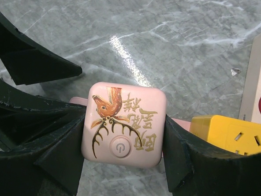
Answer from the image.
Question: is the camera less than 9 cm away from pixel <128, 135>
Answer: No

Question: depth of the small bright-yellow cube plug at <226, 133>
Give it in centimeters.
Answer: Estimated at 13.2 cm.

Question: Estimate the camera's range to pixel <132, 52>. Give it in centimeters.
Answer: Estimated at 23.6 cm.

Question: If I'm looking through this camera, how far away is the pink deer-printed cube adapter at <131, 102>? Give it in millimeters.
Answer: Roughly 121 mm.

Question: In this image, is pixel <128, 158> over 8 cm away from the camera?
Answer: Yes

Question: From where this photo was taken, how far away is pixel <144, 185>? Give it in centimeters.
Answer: It's roughly 21.5 cm from the lens.

